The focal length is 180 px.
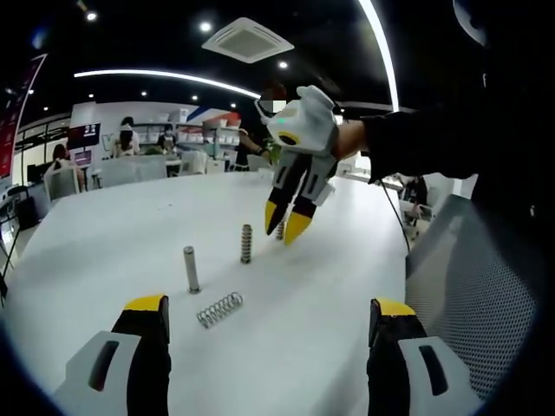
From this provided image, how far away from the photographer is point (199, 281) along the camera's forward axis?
0.211m

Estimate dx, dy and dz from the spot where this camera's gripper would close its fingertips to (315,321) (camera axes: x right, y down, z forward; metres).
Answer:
(0.039, 0.055, 0.052)

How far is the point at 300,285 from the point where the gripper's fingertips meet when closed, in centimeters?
12.0

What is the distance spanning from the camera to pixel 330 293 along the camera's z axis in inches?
8.42

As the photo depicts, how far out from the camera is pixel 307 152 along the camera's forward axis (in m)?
0.236

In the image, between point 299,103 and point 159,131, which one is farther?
point 159,131

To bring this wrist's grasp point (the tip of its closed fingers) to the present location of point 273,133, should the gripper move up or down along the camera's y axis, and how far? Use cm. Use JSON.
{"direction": "up", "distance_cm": 15.9}

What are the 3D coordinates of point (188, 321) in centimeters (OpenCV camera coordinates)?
(-8.6, 10.7, 14.7)

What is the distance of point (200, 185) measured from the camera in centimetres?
82.4

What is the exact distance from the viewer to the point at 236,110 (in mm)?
4491

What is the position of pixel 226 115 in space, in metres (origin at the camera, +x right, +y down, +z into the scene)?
(-1.317, -2.735, 4.424)

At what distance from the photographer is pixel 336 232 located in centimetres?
41.0

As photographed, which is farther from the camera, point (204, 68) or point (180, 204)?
point (204, 68)

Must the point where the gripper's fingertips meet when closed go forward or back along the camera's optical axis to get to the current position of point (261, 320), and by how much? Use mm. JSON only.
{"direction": "forward", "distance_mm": 51}

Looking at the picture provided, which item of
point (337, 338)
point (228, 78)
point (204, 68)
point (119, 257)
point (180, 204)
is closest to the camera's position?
point (337, 338)

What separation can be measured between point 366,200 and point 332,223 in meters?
0.489

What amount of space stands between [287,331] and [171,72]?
166.15 inches

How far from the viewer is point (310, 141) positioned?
0.198 m

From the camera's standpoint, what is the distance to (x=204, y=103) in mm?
3986

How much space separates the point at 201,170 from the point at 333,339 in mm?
3179

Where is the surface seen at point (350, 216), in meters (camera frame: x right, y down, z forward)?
(0.242, 0.004, 0.552)

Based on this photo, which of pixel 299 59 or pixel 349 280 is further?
pixel 299 59

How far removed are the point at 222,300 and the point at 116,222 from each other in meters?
0.369

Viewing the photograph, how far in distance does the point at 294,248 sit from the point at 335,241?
0.098 meters

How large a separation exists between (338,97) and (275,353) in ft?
16.615

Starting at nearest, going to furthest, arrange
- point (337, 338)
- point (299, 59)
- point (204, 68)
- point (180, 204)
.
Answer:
point (337, 338) → point (180, 204) → point (299, 59) → point (204, 68)

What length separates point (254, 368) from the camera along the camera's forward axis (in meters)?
0.112
